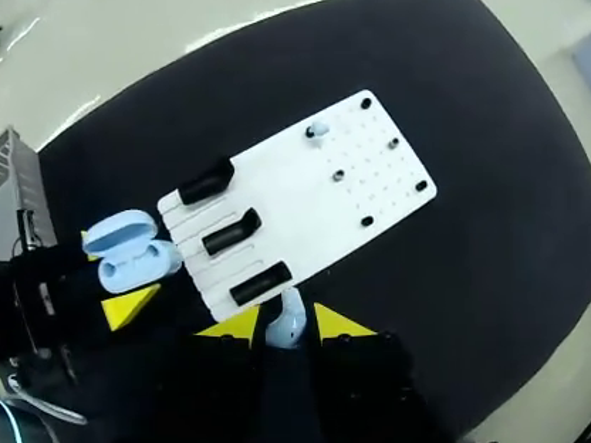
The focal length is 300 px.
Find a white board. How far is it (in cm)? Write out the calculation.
Pixel: (328, 173)
Edge pixels: (261, 142), (331, 264)
Apparent size = √((331 - 261)² + (264 - 142)²) = 141 px
Actual size ≈ 15.8 cm
Distance = focal length · actual size / apparent size = 300 · 15.8 / 141 = 33.6 cm
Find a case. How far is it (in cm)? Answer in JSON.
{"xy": [131, 247], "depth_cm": 15.3}
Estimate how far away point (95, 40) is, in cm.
38.7
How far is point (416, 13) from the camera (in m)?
0.406
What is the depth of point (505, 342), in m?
0.305
